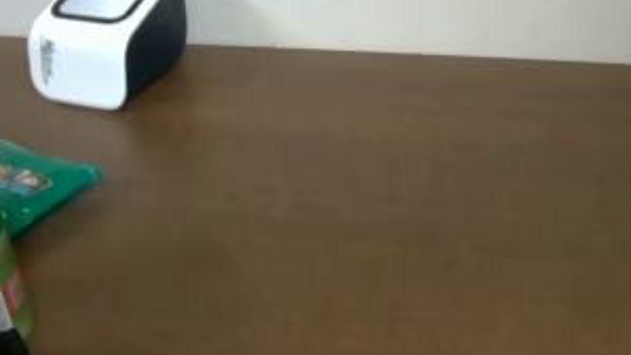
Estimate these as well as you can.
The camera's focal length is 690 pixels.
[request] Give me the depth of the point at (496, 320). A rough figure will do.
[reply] 340 millimetres, roughly.
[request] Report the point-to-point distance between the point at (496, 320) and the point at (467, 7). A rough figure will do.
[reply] My estimate is 337 millimetres.
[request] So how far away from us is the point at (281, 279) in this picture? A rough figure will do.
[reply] That's 371 millimetres.
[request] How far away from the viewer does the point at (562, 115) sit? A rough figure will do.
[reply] The camera is 516 millimetres from the point at (562, 115).
